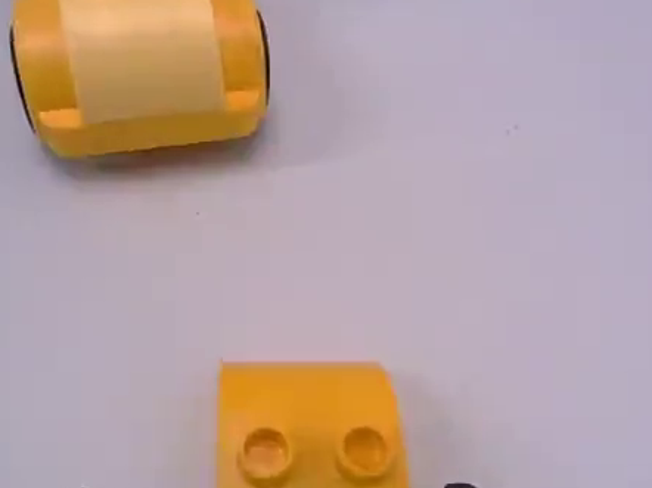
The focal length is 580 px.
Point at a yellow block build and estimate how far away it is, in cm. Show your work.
Pixel: (140, 53)
Endpoints: (12, 52), (267, 52)
Size in the image = 267 - 12 = 255 px
Real size ~ 5.7 cm
Distance from the camera = focal length * real size / size in the image = 580 * 5.7 / 255 = 13.0 cm
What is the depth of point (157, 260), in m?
0.138
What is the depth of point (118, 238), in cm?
14.0
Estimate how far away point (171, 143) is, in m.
0.139
